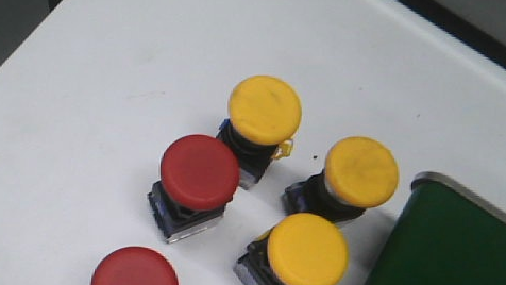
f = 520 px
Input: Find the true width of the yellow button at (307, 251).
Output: 37 millimeters
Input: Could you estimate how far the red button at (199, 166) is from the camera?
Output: 246 millimeters
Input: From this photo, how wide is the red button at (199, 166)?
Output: 37 millimeters
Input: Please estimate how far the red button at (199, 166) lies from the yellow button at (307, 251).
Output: 64 millimeters
